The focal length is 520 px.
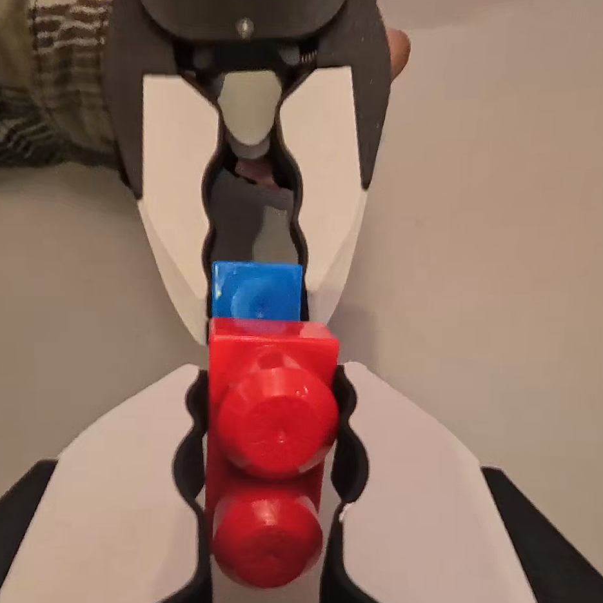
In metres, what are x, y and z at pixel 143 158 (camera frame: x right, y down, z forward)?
(-0.056, -0.047, 0.192)

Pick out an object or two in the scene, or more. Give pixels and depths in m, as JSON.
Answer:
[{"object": "red block", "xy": [272, 433], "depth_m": 0.106}]

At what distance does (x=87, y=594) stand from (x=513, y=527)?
0.06m

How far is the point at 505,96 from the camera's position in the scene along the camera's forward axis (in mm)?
342

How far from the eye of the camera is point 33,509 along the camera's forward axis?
75mm

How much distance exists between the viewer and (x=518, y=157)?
327 millimetres

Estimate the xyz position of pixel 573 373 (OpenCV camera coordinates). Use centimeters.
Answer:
(14.2, 4.1, 28.0)

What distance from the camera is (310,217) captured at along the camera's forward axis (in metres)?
0.19

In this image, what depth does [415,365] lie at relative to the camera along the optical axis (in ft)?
0.95

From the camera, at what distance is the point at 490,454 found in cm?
26.8

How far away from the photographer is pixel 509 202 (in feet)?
1.04

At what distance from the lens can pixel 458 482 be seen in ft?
0.29
